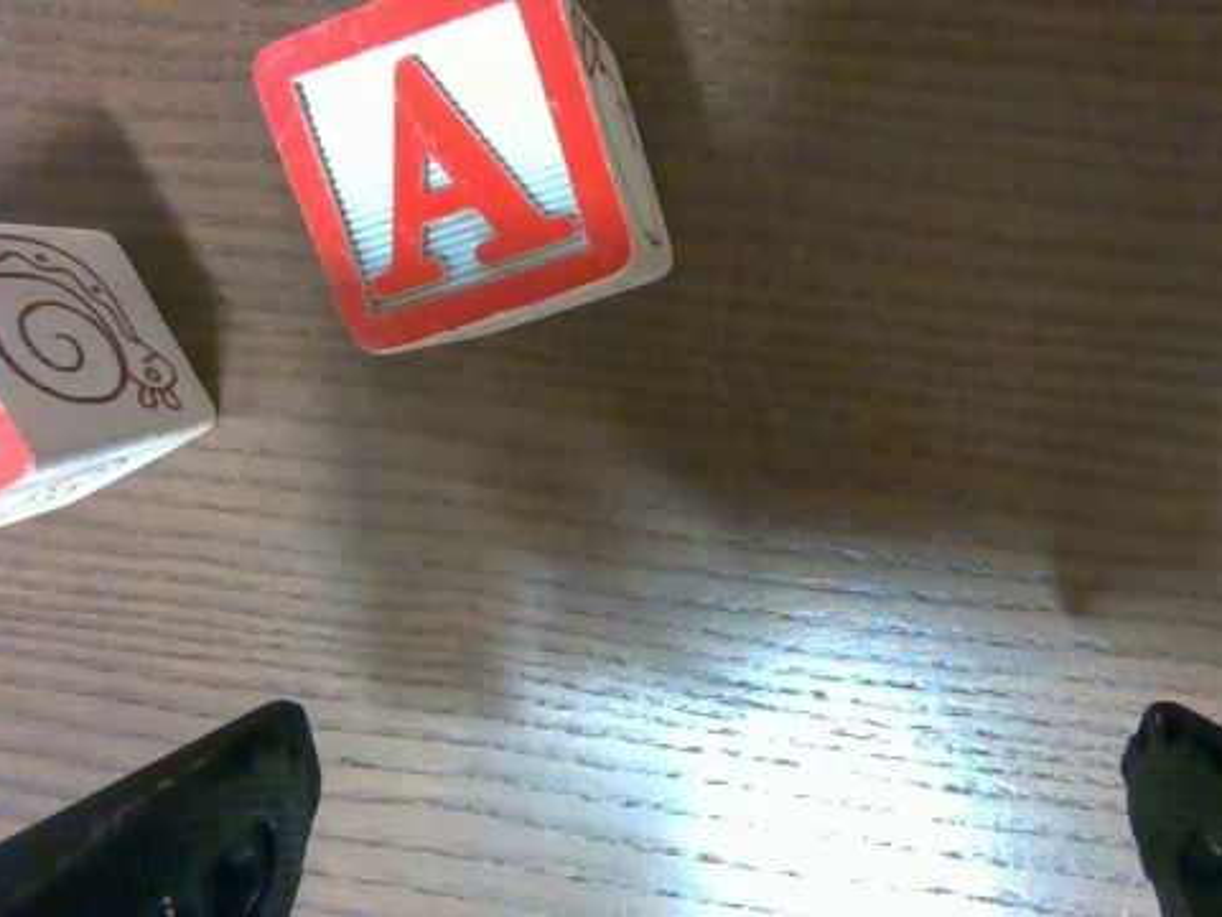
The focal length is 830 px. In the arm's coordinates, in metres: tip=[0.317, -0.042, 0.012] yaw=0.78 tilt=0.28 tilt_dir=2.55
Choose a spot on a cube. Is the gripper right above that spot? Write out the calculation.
Cube: pixel (462, 164)
Going straight down, the gripper lands at: (715, 666)
Error right in the image ≈ -0.023 m
Error up in the image ≈ 0.064 m
Image right, in the arm's axes = (cos(yaw), sin(yaw)) = (cos(0.78), sin(0.78)) = (0.711, 0.703)
Image up, in the arm's axes = (-sin(yaw), cos(yaw)) = (-0.703, 0.711)
Move = error right × image right + error up × image up = -0.023 × (0.711, 0.703) + 0.064 × (-0.703, 0.711) = (-0.061, 0.029) m
New position = tip + move = (0.317, -0.042) + (-0.061, 0.029) = (0.256, -0.013) m
Length of the move = √((-0.061)² + 0.029²) = 0.068 m
Lined up (within 0.02 m)? 0.068 ≥ 0.02, so no
